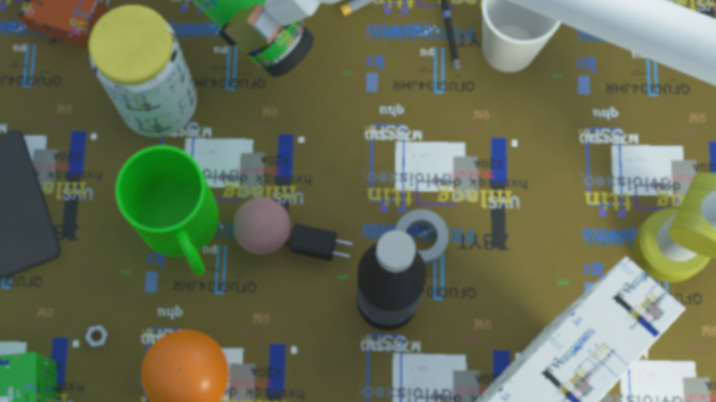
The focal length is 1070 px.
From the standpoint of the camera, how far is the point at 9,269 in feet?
3.509

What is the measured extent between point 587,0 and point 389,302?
30.4 centimetres

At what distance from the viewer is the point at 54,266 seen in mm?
1079

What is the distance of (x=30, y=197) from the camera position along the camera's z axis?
1.090 meters

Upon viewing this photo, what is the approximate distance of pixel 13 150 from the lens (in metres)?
1.104

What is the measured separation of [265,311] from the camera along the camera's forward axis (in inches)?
42.05

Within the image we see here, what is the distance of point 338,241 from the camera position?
1.072 meters

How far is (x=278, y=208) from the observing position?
1049 mm

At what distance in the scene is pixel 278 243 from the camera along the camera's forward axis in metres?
1.049

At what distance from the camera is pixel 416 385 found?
3.444 ft

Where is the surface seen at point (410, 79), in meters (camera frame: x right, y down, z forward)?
(0.055, -0.127, 1.135)

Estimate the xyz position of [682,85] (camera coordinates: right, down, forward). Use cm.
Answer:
(33.4, -11.9, 113.5)

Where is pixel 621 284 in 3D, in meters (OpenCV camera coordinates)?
(0.181, 0.057, 0.752)
